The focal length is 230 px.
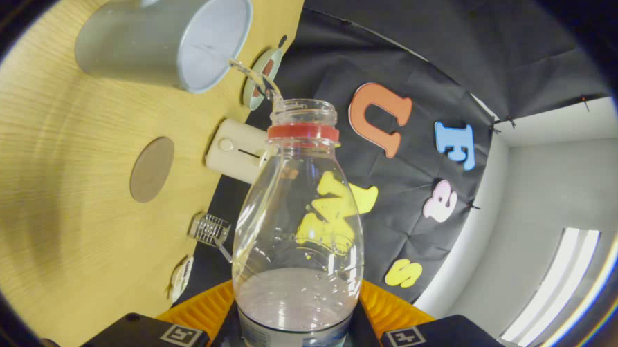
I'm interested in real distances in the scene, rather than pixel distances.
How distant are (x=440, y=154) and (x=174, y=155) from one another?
1.170m

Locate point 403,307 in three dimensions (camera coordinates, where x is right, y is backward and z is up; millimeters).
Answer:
(48, -84, -73)

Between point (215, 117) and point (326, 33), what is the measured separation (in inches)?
30.42

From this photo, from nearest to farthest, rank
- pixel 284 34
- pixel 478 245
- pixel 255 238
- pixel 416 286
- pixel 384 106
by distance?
pixel 255 238
pixel 284 34
pixel 384 106
pixel 416 286
pixel 478 245

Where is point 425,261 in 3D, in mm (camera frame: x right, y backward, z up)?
(720, -1145, -593)

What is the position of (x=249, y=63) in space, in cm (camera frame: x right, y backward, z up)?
(-12.1, -41.6, 27.1)

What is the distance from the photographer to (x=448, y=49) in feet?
2.536

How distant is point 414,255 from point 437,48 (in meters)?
1.261

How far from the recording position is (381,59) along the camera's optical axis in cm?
88.0

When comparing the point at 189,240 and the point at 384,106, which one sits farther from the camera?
the point at 384,106

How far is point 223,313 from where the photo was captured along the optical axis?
0.262 feet

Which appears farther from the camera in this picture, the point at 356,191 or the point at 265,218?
the point at 356,191

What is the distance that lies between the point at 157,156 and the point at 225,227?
0.395 metres

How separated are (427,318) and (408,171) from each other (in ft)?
3.362

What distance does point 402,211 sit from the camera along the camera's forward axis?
1031 millimetres

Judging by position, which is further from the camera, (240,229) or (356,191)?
(356,191)

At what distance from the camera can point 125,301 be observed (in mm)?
204

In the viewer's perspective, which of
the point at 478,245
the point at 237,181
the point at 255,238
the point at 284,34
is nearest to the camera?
the point at 255,238

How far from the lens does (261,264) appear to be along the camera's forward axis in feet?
0.268

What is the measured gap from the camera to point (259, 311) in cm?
7.7

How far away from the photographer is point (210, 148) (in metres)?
0.429

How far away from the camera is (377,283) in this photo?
1072mm

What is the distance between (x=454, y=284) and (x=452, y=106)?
61.20 inches
